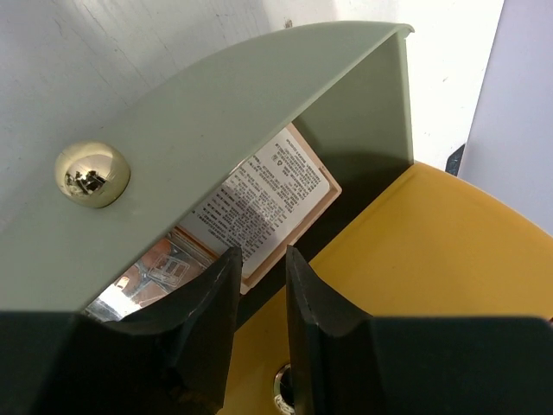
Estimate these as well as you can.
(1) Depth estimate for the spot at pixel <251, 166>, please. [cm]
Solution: 13.7 cm
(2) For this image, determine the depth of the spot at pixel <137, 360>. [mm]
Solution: 48 mm
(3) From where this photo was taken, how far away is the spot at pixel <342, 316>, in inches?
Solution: 2.8 in
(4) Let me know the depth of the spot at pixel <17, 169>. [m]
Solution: 0.152 m
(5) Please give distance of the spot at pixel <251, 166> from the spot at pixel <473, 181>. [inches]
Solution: 18.2 in
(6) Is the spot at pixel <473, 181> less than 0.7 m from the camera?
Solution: yep
